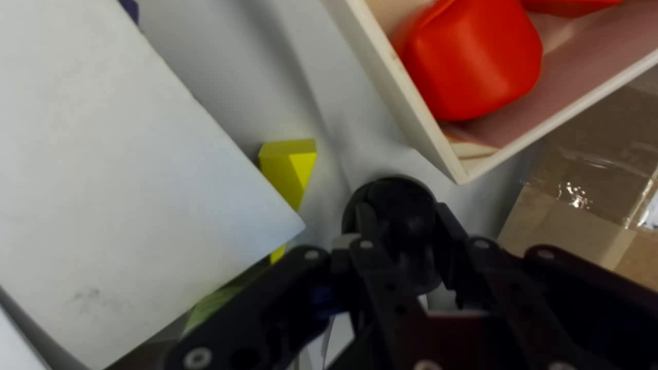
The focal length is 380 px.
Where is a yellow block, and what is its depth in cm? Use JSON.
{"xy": [286, 157], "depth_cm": 16.3}
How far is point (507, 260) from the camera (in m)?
0.118
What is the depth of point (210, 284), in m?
0.159
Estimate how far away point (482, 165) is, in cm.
14.0
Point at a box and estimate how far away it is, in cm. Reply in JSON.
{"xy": [599, 45], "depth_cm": 16.0}
